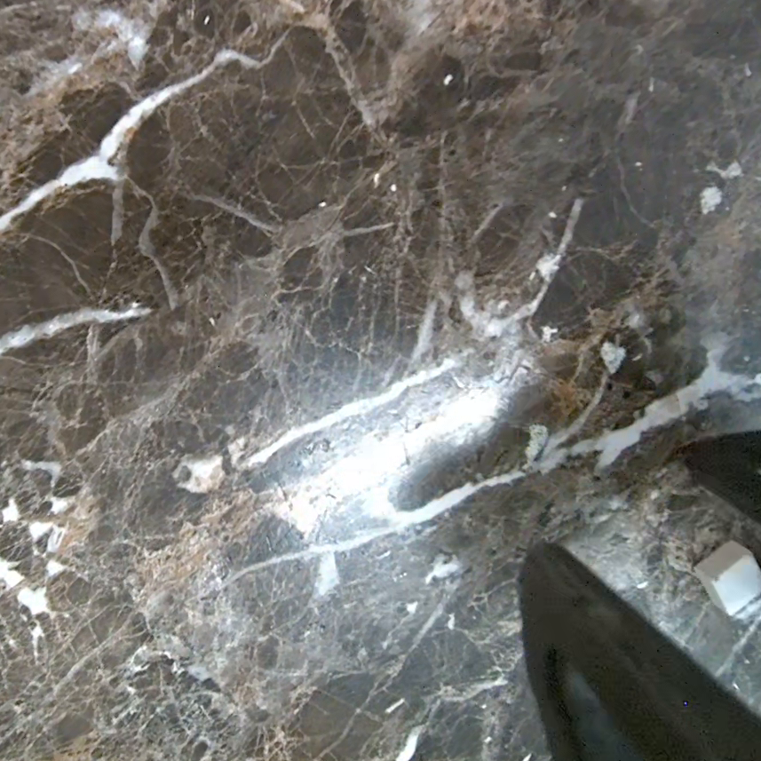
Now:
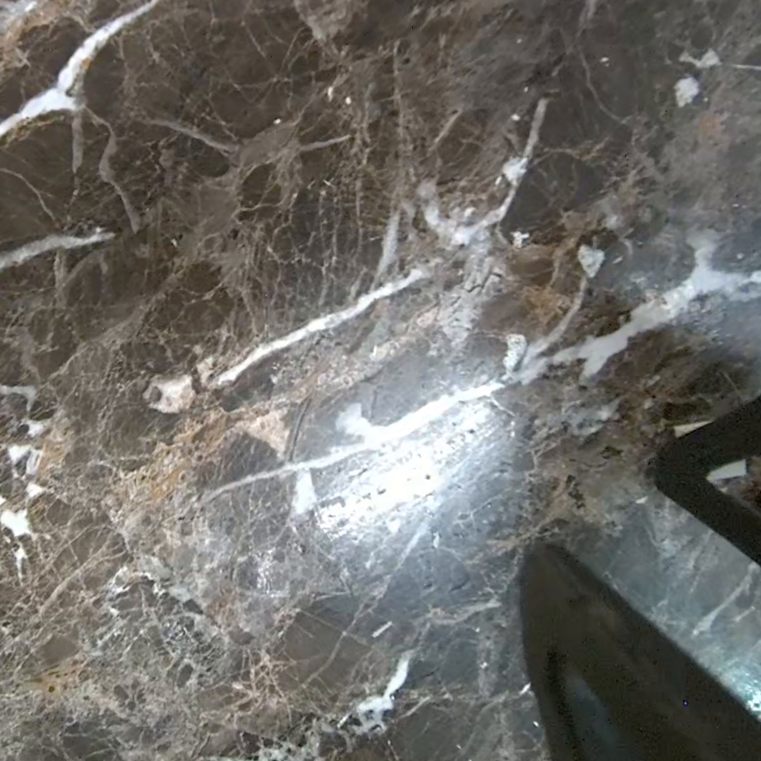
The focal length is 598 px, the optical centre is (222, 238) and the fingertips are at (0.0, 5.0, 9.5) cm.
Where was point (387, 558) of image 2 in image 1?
[403, 639]
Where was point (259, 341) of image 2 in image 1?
[292, 424]
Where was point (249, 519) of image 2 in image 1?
[272, 599]
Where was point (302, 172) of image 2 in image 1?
[344, 257]
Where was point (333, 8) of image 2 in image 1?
[384, 94]
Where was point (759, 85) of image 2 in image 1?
out of view
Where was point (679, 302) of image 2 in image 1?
[689, 399]
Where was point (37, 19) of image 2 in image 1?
[81, 82]
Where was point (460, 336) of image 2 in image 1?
[486, 426]
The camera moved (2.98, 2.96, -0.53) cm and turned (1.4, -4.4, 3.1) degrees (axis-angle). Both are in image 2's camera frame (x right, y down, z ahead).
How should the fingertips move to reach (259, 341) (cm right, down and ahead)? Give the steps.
In image 1: (292, 424)
Lens distortion: small
Without the rotation = (292, 424) rotated by (-1.4, 4.4, -3.1) degrees = (350, 437)
Shift in y = 437 - 341 = 96 px
Pixels from centre = 437 - 238 = 199 px
Depth = (focal length × move down - pixels from centre × move ahead) / shift = (598 × 2.96 - 199 × (-0.53)) / 96 = (1770.08 - (-105.47)) / 96 = 1875.55 / 96 = 19.5 cm
Right of the camera ≈ 1.2 cm
Down from the camera ≈ 3.2 cm
From the fingertips = (right, down, depth) - fingertips = (1.2, 3.2, 19.5) - (0.0, 5.0, 9.5) = (1.2, -1.8, 10.0) cm
Between the fingers? no
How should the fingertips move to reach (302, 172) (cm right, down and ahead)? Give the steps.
In image 1: (344, 257)
Lens distortion: small
Without the rotation = (344, 257) rotated by (-1.4, 4.4, -3.1) degrees = (394, 264)
Shift in x = 394 - 302 = 92 px
Pixels from centre = 394 - 222 = 172 px
Depth = (focal length × move right - pixels from centre × move ahead) / shift = (598 × 2.98 - 172 × (-0.53)) / 92 = (1782.04 - (-91.16)) / 92 = 1873.2 / 92 = 20.4 cm
Right of the camera = (x - centre x) × depth / focal length = (302 - 222) × 20.4 / 598 = 2.7 cm
Down from the camera = (y - centre y) × depth / focal length = (172 - 238) × 20.4 / 598 = -2.3 cm
From the fingertips = (right, down, depth) - fingertips = (2.7, -2.3, 20.4) - (0.0, 5.0, 9.5) = (2.7, -7.3, 10.9) cm
Between the fingers? no
